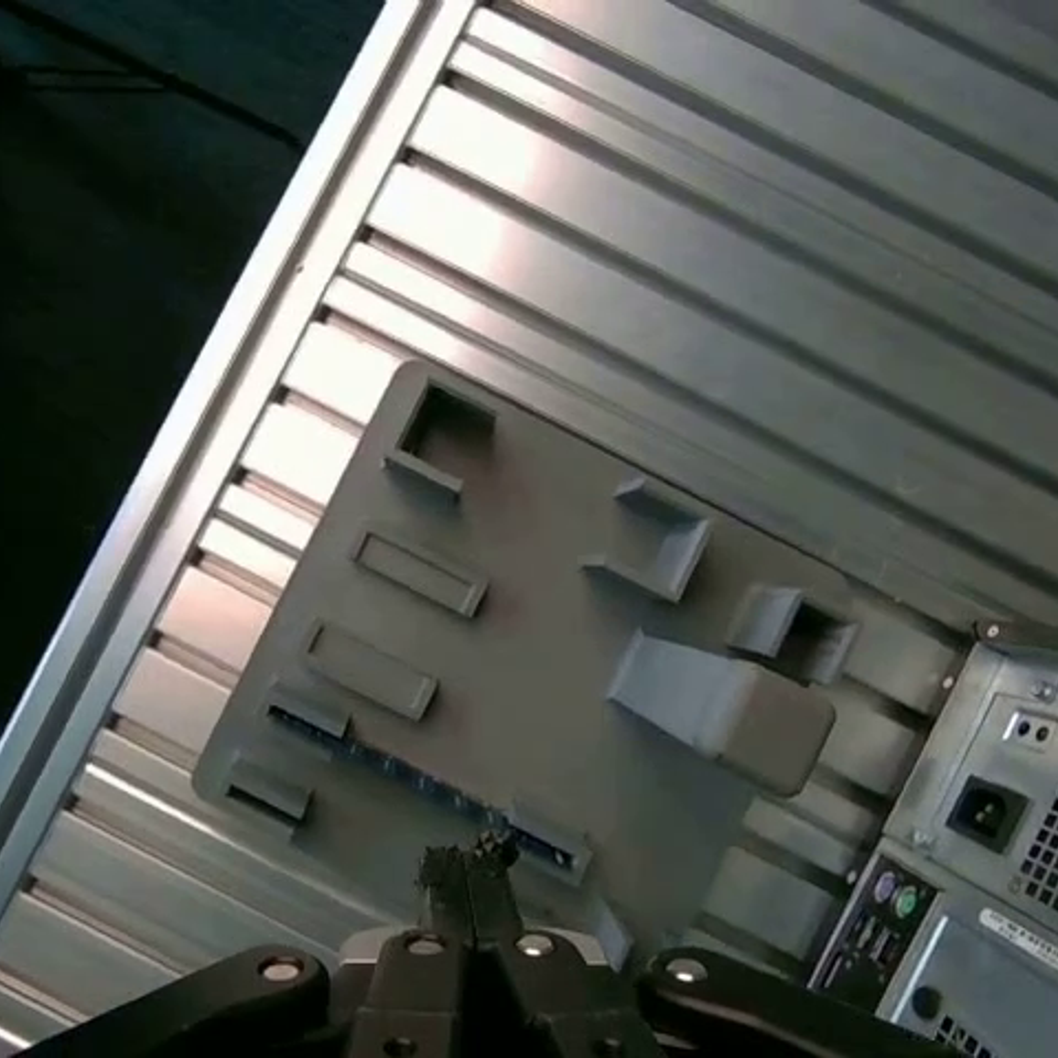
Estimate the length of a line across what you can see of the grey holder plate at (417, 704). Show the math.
Physical size ≈ 21.7 cm
Opposite edges: (296, 572), (748, 803)
Size in the image = sqrt((748 - 296)^2 + (803 - 572)^2) = 508 px
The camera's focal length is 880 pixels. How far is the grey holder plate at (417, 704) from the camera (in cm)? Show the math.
Depth = focal length * physical size / size in the image = 880 * 21.7 / 508 = 37.6 cm
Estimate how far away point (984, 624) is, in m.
0.367
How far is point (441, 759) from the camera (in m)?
0.370
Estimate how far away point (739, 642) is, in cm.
36.1
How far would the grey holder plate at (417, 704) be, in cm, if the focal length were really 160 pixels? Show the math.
Depth = focal length * physical size / size in the image = 160 * 21.7 / 508 = 6.8 cm
